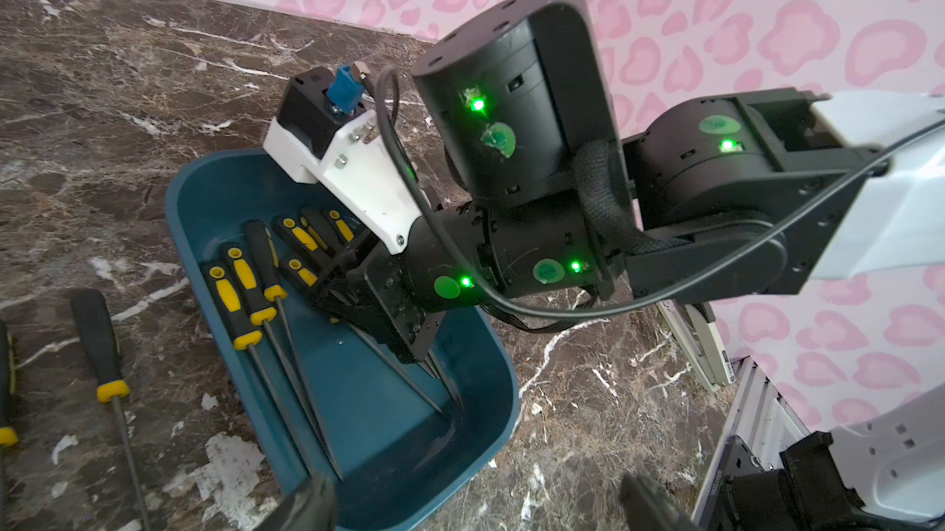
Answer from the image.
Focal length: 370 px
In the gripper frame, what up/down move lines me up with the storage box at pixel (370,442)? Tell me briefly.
Shift 126 millimeters down.
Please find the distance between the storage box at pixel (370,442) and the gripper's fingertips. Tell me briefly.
194 millimeters.
